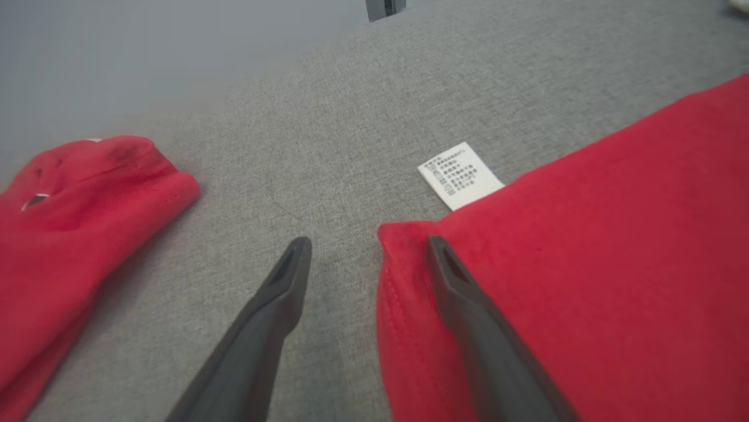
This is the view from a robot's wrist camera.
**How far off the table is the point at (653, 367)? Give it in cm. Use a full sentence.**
Relative to the table, the height of the point at (653, 367) is 0.0 cm.

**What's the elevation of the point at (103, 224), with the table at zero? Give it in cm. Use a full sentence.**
Relative to the table, the height of the point at (103, 224) is 2.4 cm.

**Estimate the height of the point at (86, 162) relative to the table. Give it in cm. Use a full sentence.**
The point at (86, 162) is 3.6 cm above the table.

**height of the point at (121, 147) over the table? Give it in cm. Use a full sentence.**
Measured up from the table, the point at (121, 147) is at 3.5 cm.

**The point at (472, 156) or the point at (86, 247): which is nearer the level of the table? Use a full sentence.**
The one that's lower is the point at (472, 156).

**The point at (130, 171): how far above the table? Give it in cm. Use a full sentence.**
Measured up from the table, the point at (130, 171) is at 2.6 cm.

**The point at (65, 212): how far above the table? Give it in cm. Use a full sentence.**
The point at (65, 212) is 2.9 cm above the table.

